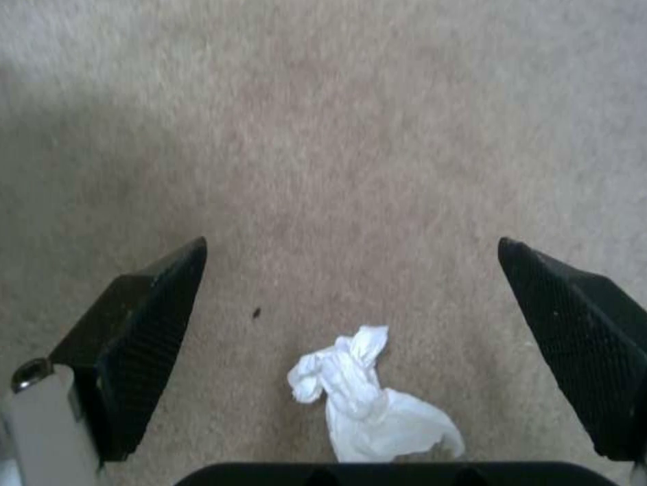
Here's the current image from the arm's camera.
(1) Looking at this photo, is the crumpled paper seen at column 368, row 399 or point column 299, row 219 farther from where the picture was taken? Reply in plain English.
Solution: Point column 299, row 219, it's more distant.
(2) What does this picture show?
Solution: A crumpled white tissue lies on a carpet between the two black fingers of a gripper.
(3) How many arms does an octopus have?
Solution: An octopus has eight arms.
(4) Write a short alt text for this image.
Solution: A gripper hovers over a carpeted floor with a scrunched-up tissue on it.
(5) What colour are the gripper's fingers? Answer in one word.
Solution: Black
